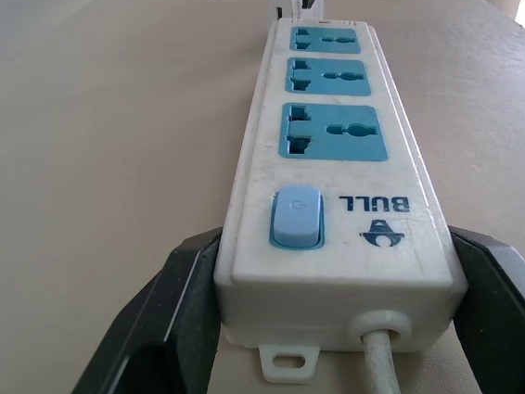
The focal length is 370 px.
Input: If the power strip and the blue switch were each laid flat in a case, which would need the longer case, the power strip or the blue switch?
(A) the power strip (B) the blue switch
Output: (A)
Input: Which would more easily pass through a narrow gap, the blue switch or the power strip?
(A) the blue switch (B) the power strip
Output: (A)
